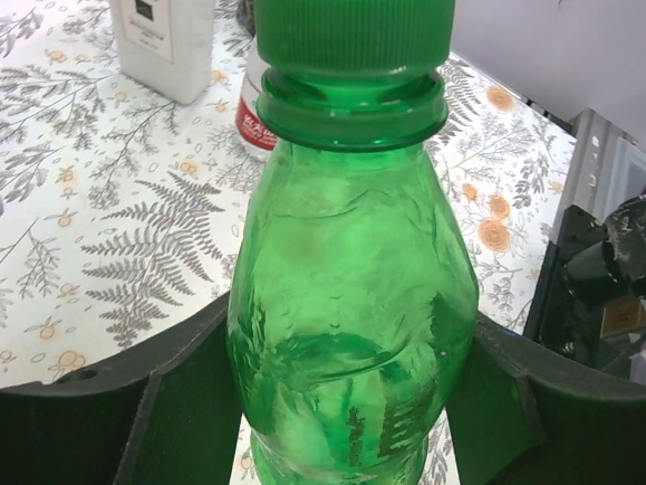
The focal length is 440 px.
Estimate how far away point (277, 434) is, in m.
0.095
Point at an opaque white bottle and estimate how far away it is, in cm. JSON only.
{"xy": [162, 9], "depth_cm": 33.2}
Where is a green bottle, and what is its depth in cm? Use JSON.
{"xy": [355, 294], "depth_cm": 7.8}
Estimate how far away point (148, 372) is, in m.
0.077
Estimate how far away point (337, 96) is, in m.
0.066
